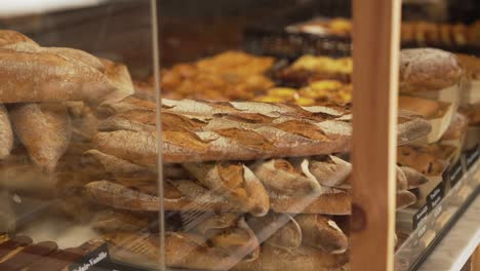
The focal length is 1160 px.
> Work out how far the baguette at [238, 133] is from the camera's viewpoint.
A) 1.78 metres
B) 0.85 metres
A) 1.78 metres
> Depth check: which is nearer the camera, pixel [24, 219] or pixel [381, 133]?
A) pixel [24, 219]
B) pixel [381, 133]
B) pixel [381, 133]
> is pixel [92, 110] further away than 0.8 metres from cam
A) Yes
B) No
A) Yes
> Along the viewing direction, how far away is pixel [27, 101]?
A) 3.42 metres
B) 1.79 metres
B) 1.79 metres
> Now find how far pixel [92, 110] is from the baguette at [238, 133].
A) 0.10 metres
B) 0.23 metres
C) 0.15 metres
B) 0.23 metres
